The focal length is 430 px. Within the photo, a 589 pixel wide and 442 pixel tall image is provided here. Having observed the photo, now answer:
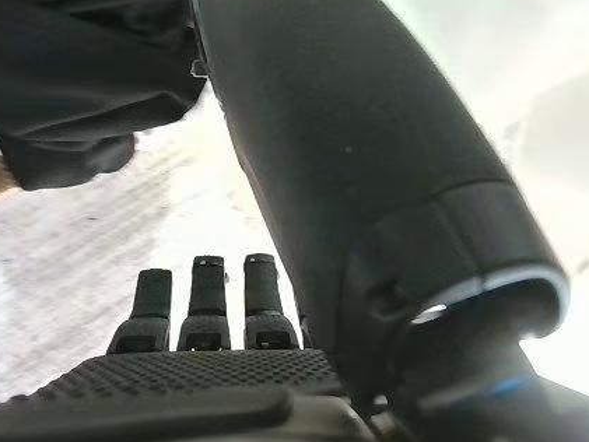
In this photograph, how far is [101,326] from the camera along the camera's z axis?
3.770 feet

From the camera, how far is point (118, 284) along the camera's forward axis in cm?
109.0

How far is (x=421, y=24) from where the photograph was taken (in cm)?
44.7

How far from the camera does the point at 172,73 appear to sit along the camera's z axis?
470mm
